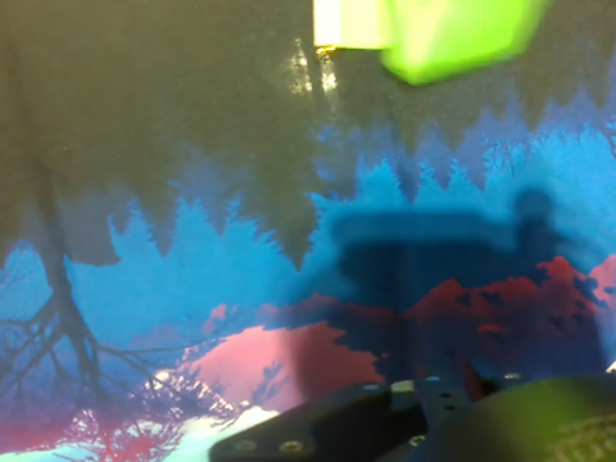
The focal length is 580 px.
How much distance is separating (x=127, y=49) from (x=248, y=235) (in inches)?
5.45

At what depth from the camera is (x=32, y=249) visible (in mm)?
398

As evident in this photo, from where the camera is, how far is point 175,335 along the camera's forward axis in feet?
1.329

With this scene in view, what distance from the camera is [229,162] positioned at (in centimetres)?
38.5

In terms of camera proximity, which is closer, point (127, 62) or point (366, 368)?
point (127, 62)

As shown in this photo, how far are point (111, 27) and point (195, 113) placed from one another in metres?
0.072

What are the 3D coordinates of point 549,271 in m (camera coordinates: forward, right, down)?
(0.393, 0.168, 0.028)

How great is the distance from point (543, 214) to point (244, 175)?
204 mm

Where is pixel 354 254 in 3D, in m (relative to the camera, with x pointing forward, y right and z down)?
(0.393, 0.032, 0.016)

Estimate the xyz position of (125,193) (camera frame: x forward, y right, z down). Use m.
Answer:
(0.391, -0.119, -0.025)

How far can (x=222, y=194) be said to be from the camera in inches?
15.31

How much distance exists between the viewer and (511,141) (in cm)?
37.8

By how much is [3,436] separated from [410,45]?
1.256 ft

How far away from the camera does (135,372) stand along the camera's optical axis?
41.0 centimetres

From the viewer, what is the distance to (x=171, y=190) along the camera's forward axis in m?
0.389

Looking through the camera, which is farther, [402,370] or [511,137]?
[402,370]

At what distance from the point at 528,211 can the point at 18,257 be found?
0.341 metres

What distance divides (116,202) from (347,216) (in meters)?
0.151

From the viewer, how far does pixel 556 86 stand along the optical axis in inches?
14.64

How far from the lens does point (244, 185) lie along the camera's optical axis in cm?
38.7
